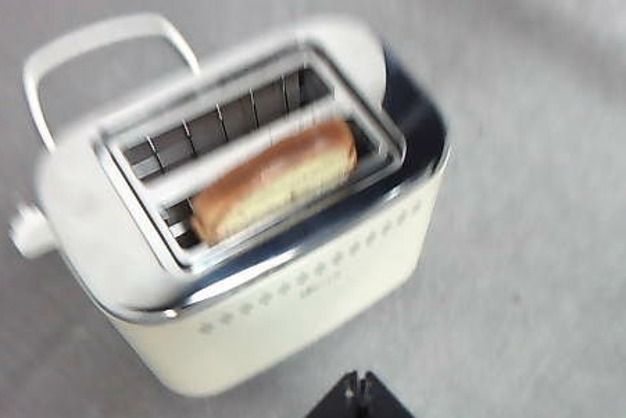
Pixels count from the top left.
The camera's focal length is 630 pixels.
To pick up the toaster, how wide is it across (metres)? Format: JSON
Answer:
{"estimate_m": 0.255}
Okay, and how long is the bread (metres)? Format: JSON
Answer:
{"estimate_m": 0.103}
Can you tell how far the bread is from the camera (metres)? Format: JSON
Answer:
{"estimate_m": 0.364}
